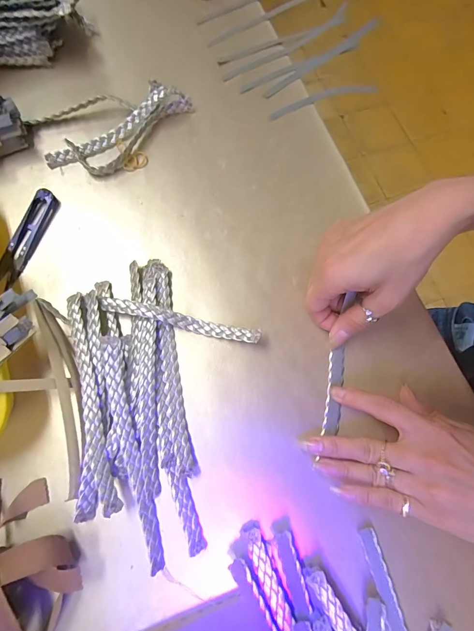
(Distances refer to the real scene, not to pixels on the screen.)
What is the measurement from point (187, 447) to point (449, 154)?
1.494 m

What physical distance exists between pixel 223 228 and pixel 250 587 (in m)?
0.284

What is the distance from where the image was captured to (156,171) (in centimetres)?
33.8

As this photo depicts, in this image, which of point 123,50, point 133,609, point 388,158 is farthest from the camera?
point 388,158

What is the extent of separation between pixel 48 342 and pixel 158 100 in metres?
0.259

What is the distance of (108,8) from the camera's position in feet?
1.285

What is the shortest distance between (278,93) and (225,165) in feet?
0.354

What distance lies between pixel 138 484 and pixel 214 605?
0.097m

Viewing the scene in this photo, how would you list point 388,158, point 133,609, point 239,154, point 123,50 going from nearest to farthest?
point 133,609, point 239,154, point 123,50, point 388,158

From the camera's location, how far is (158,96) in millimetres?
335

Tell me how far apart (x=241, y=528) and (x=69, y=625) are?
0.434 feet

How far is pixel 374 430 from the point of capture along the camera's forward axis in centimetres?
27.0

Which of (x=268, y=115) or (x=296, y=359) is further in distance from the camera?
(x=268, y=115)

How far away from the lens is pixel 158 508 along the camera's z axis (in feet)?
0.833

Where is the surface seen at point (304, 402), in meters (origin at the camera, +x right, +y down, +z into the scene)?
(0.057, 0.072, 0.279)

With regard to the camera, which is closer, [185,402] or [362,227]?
[362,227]

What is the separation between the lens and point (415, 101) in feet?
4.231

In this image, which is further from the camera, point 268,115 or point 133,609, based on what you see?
point 268,115

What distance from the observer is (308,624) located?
0.728ft

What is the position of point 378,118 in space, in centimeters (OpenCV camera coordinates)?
(53.5, -74.8, 126.6)

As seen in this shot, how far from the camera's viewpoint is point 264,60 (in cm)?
37.9

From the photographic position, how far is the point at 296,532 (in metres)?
0.248

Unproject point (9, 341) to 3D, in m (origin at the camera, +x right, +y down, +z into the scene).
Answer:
(-0.163, 0.019, 0.240)
